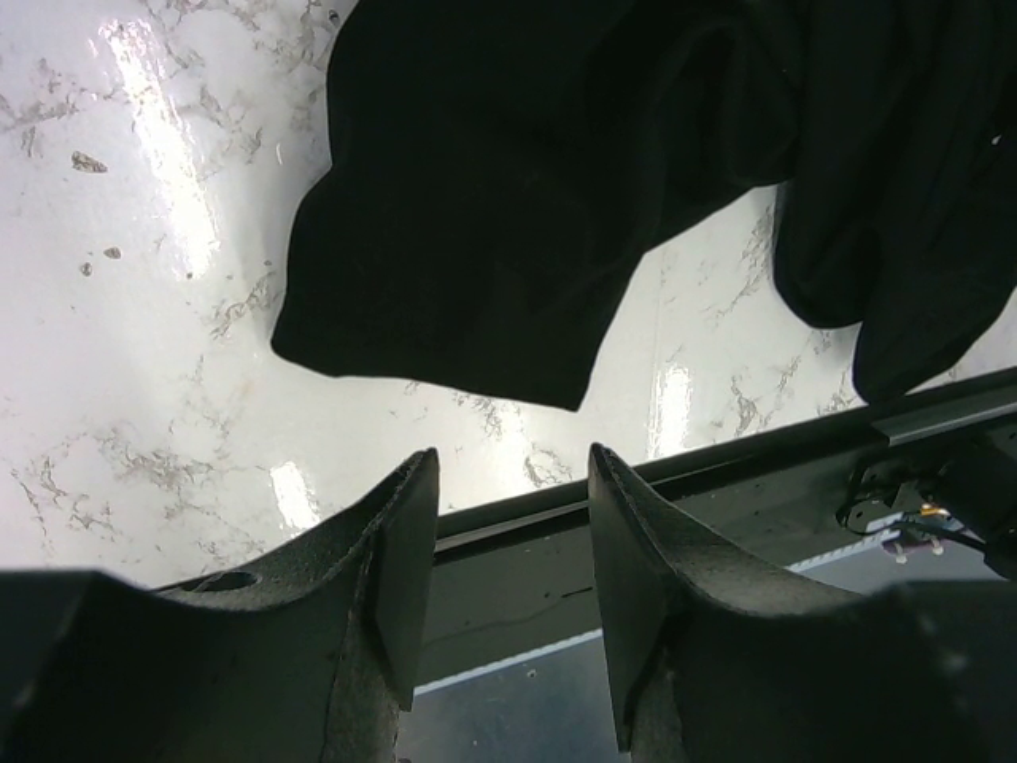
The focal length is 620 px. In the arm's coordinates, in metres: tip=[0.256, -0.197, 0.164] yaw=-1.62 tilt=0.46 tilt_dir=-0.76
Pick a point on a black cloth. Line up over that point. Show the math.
Black cloth: pixel (525, 143)
Where the gripper would land: (416, 275)
Offset right in the image ~ 0.040 m
Offset up in the image ~ 0.052 m
Image right, in the arm's axes = (cos(yaw), sin(yaw)) = (cos(-1.62), sin(-1.62)) = (-0.049, -0.999)
Image up, in the arm's axes = (-sin(yaw), cos(yaw)) = (0.999, -0.049)
Move = offset right * image right + offset up * image up = 0.040 * (-0.049, -0.999) + 0.052 * (0.999, -0.049) = (0.050, -0.043) m
Target = tip + move = (0.256, -0.197) + (0.050, -0.043) = (0.306, -0.240) m
Length of the move = sqrt(0.050**2 + (-0.043)**2) = 0.066 m
Lined up to begin with (within 0.02 m)? 0.066 >= 0.02, so no
